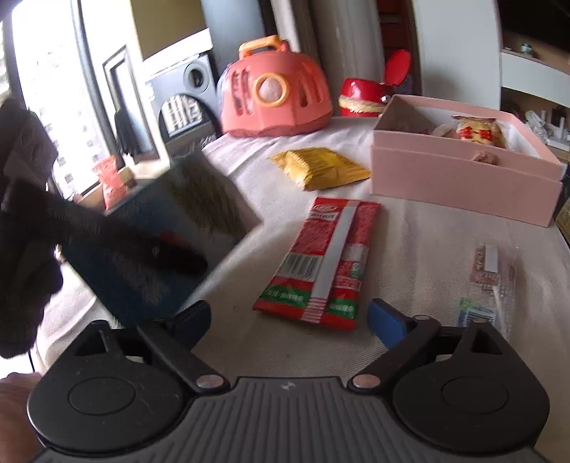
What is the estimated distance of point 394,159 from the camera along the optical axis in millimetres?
221

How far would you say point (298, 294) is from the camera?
0.545 ft

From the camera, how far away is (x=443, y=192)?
0.704 ft

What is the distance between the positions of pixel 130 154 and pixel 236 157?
2.036 meters

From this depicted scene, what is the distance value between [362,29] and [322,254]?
1.316m

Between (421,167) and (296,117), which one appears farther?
(296,117)

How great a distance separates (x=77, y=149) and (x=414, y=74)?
264.2 cm

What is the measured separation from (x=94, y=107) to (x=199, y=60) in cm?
138.4

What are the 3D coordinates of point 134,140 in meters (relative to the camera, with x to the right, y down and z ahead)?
(-1.264, -0.827, 1.788)

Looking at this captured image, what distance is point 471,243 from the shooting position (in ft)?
0.584

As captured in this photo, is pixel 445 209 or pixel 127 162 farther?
pixel 127 162

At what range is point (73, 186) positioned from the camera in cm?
169.5

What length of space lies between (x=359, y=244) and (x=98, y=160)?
2.590m

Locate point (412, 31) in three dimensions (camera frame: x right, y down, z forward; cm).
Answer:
(69.4, -118.6, 101.8)

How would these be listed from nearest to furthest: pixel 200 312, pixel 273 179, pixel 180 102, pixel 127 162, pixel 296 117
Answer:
1. pixel 200 312
2. pixel 273 179
3. pixel 296 117
4. pixel 180 102
5. pixel 127 162

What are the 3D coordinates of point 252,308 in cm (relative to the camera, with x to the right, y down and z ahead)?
(-2.5, 4.4, 17.1)

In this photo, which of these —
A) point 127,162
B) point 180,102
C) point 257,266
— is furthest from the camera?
point 127,162

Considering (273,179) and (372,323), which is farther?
(273,179)

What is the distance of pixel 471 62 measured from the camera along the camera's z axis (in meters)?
0.864

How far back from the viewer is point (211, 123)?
4.244 feet

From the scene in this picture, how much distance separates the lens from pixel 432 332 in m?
0.076

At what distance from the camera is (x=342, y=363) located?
13.1 centimetres

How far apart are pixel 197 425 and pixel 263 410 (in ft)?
0.046
